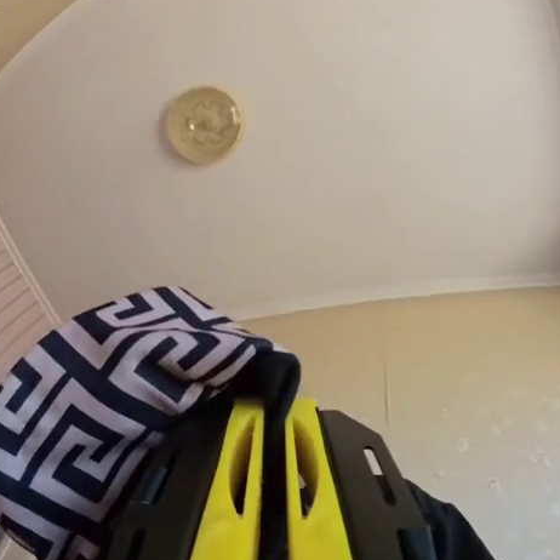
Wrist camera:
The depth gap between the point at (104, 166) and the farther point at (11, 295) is 30 cm.
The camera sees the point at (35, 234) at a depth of 221 cm.
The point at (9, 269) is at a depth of 224 cm.
